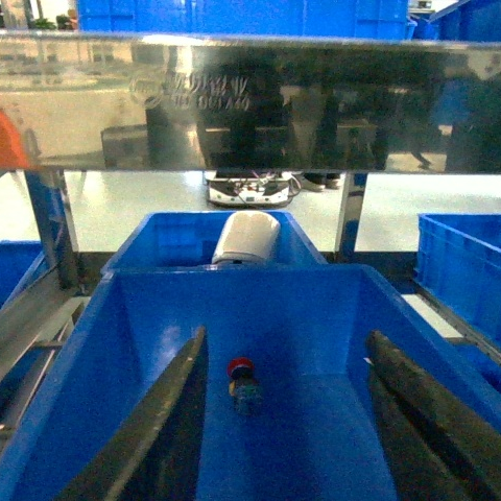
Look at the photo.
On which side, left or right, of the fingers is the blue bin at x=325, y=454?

Right

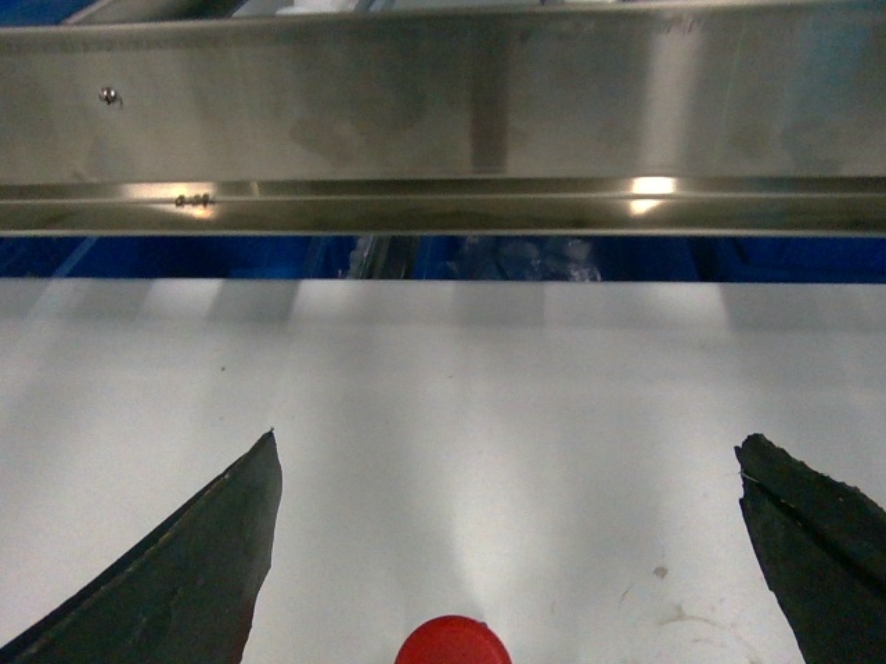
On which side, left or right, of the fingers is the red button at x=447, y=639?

Left

